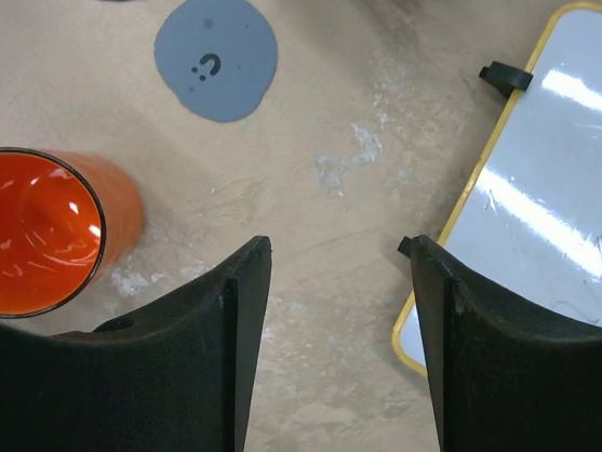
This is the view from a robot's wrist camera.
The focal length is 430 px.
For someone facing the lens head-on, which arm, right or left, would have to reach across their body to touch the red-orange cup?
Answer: left
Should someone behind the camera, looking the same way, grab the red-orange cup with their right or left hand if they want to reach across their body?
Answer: right
